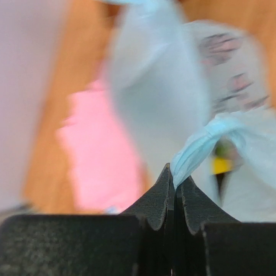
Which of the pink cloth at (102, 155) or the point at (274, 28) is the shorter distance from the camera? The point at (274, 28)
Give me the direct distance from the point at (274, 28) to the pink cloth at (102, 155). ~410 millimeters
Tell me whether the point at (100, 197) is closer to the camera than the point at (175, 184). No
